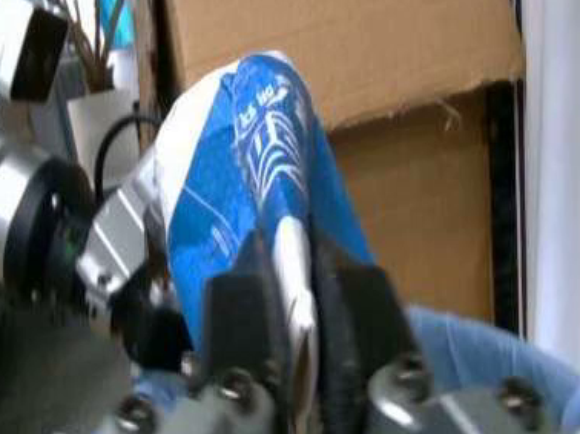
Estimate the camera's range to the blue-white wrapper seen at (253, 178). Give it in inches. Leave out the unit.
5.7
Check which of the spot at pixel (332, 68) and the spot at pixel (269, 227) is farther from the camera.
spot at pixel (332, 68)
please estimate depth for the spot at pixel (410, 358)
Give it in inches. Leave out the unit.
3.7
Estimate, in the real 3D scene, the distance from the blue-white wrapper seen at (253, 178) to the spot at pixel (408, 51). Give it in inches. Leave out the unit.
16.1
